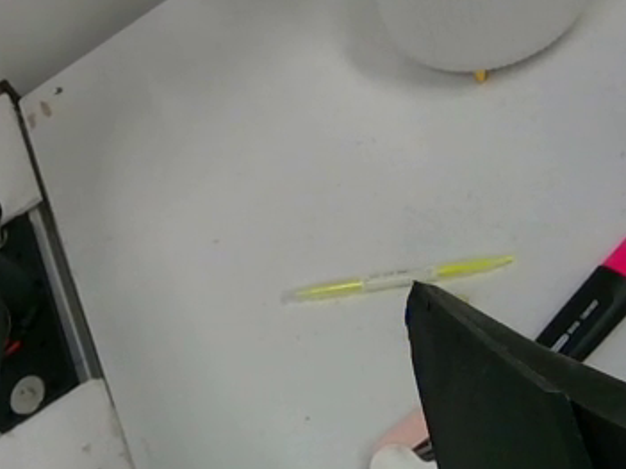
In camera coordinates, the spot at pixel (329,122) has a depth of 55.1 cm.
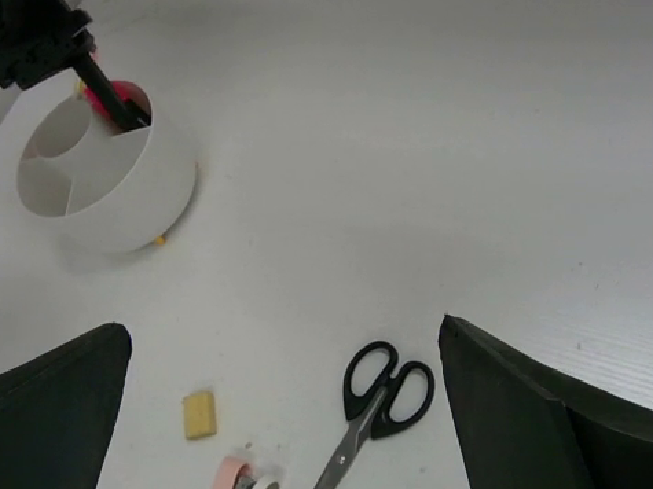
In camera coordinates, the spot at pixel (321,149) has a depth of 50.5 cm.
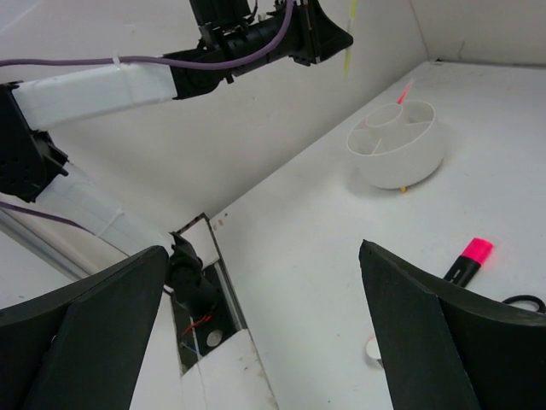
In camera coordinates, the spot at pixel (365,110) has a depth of 84.6 cm.
